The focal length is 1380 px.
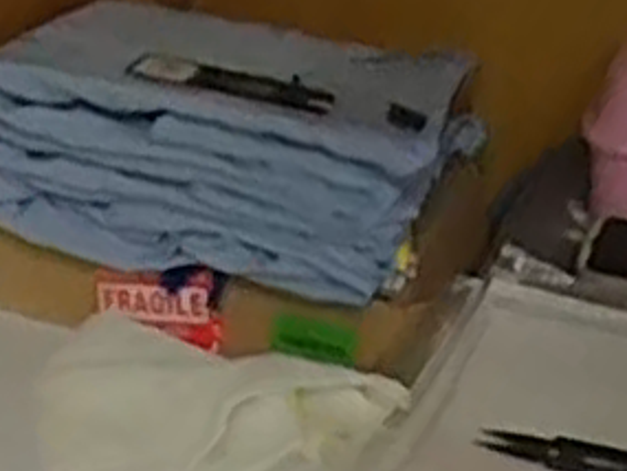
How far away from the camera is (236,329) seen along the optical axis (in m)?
0.802

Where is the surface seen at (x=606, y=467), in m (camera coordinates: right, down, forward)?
(0.140, 0.112, 0.679)

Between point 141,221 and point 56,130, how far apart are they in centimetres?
7.1

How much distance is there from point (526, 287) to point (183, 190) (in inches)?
7.89

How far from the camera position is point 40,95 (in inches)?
30.30

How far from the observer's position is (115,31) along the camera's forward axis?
2.851 feet

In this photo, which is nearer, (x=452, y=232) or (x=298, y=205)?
(x=298, y=205)

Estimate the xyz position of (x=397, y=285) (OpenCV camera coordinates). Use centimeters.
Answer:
(4.6, 2.8, 77.5)

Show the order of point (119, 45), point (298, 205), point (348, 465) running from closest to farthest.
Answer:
point (348, 465), point (298, 205), point (119, 45)

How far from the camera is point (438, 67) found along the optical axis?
855 mm

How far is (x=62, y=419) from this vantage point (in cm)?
71.4

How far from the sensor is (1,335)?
2.624 feet

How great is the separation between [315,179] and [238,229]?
55mm

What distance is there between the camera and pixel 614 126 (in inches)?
35.67

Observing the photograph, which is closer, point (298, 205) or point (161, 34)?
point (298, 205)

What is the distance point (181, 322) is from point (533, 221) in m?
0.249

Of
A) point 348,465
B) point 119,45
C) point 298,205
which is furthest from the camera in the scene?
point 119,45

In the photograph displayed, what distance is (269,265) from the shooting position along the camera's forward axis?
771mm

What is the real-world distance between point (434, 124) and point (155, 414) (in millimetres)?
261

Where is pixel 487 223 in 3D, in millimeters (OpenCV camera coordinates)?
(112, -7, 915)

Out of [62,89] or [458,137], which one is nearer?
[62,89]

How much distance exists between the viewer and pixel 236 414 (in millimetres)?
697

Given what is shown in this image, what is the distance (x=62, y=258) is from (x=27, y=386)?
0.109 meters
